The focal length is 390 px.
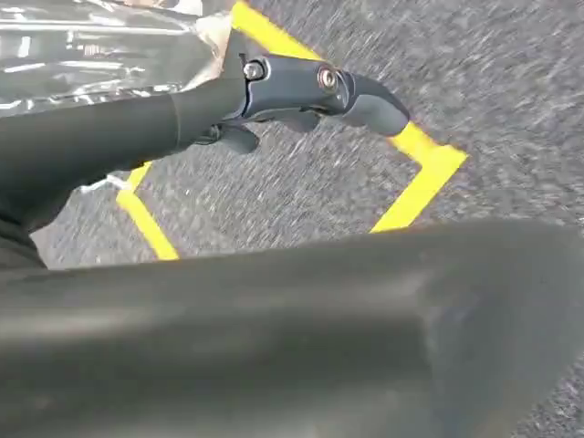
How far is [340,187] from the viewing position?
53.2 centimetres

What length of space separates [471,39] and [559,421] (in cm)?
44.3

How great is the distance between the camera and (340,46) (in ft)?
1.76

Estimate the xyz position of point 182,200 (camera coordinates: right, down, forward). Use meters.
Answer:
(-0.184, -0.031, 0.668)

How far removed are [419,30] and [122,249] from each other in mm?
628

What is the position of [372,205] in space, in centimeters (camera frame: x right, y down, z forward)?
(10.6, -1.7, 50.9)

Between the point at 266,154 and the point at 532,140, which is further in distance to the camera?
the point at 266,154

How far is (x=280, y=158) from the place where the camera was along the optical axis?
0.58 m

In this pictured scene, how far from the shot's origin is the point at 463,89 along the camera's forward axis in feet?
1.51

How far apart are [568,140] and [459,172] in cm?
11.6

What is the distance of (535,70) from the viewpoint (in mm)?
424

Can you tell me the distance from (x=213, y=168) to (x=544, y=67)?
473mm

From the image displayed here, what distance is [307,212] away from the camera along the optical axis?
0.56m

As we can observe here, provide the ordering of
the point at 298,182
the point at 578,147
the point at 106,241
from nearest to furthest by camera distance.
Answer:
1. the point at 578,147
2. the point at 298,182
3. the point at 106,241

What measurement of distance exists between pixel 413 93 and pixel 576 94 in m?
0.18

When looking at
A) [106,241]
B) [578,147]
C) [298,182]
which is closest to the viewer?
[578,147]

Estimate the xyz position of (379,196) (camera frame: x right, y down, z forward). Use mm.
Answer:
(114, -29, 506)

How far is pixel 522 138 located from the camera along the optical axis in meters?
0.43

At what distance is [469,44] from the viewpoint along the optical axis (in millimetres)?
458

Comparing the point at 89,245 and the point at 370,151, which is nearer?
the point at 370,151

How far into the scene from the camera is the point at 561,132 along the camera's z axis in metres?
0.41

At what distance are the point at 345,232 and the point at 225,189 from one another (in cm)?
21.3

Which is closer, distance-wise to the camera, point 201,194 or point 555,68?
point 555,68
